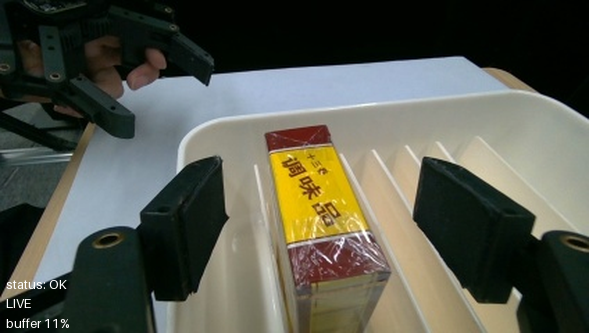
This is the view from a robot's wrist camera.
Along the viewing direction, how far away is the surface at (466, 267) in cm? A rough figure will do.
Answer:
Approximately 8 centimetres.
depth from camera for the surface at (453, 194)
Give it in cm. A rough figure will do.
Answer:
Somewhere near 8 centimetres.
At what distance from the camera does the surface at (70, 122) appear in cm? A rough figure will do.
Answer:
I'd estimate 137 centimetres.
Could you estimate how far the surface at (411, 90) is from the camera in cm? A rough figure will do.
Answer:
I'd say 37 centimetres.
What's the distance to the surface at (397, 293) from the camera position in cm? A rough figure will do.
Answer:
Somewhere near 14 centimetres.
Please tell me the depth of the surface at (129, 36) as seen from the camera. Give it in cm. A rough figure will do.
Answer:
The camera is 22 centimetres from the surface at (129, 36).
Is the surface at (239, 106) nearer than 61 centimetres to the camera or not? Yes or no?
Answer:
Yes
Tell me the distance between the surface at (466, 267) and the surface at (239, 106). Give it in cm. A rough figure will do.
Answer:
Around 30 centimetres.
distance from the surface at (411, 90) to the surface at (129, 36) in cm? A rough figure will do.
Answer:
I'd say 31 centimetres.
